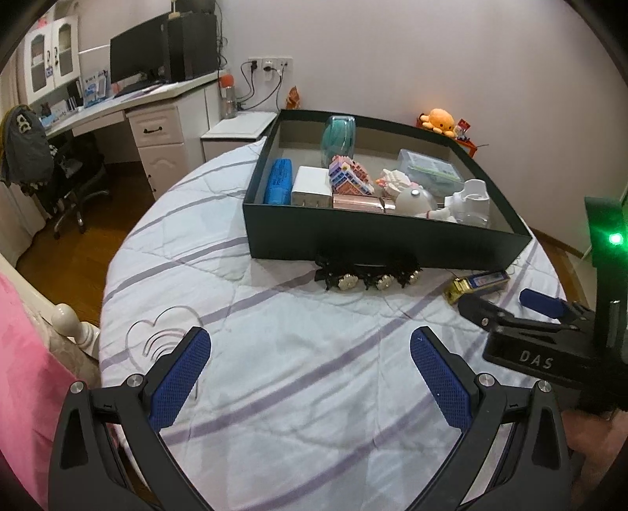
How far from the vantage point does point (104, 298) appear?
155mm

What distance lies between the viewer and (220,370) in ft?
0.44

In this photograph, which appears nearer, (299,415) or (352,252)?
(299,415)

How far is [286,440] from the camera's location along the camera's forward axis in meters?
0.11

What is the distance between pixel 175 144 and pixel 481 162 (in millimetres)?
1789

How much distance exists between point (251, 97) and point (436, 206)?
136.9 centimetres

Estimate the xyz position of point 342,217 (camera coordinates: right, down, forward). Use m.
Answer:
(0.023, -0.028, 0.161)

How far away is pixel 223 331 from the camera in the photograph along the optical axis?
15.0 cm

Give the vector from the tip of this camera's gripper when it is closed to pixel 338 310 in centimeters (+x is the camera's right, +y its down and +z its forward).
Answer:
(2.2, 0.2, 4.0)

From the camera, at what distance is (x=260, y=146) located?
327mm

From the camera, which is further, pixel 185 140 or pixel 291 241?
pixel 185 140

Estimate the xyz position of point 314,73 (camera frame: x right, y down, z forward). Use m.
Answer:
(0.037, -0.996, 1.024)

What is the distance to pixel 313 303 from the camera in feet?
0.57

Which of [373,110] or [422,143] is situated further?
[373,110]

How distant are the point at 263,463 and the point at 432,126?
4.395 ft

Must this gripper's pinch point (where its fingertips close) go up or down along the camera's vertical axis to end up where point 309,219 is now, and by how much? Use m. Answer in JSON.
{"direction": "up", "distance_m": 0.061}

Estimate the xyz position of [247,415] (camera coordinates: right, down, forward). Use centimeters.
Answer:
(-3.5, 9.2, 11.7)

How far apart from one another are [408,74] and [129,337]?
1.48 metres

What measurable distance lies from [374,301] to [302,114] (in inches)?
11.01

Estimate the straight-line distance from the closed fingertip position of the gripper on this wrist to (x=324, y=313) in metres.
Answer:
0.04

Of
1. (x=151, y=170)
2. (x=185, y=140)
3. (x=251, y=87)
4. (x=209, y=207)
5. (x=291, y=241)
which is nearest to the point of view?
(x=291, y=241)

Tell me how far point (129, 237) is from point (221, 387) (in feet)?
0.59

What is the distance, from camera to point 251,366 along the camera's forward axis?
13.8cm

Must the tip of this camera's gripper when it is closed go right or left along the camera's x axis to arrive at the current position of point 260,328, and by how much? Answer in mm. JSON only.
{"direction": "left", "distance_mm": 32}

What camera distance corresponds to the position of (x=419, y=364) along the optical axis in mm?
94

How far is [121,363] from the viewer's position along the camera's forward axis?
12.3cm

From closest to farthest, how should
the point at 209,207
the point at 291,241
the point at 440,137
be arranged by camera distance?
the point at 291,241, the point at 209,207, the point at 440,137
